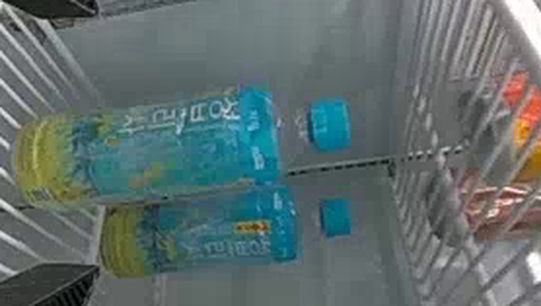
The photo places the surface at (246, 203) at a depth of 34 cm.
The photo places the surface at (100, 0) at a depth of 30 cm.
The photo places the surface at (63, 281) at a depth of 15 cm.
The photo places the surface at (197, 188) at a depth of 25 cm.
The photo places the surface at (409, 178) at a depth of 42 cm.
